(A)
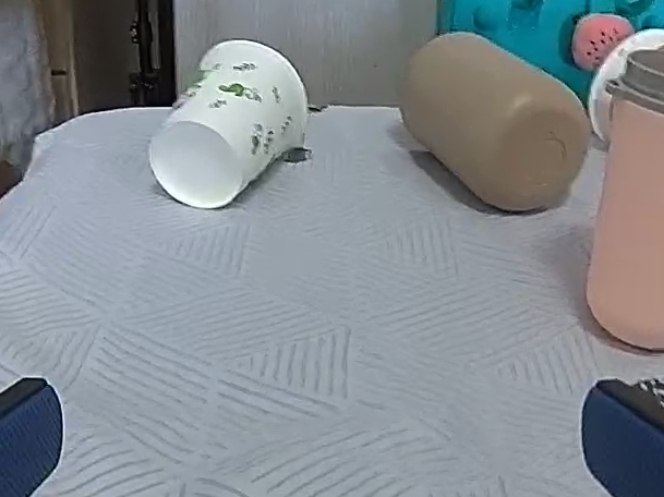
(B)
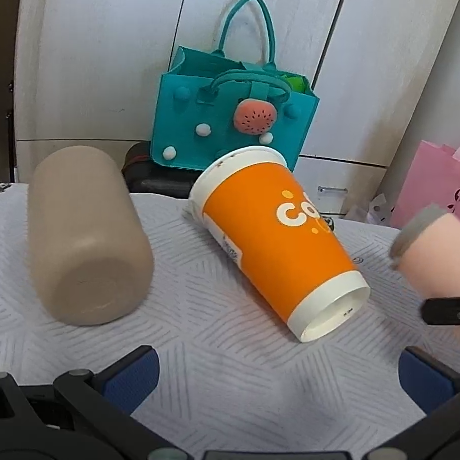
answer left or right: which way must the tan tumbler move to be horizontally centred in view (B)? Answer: right
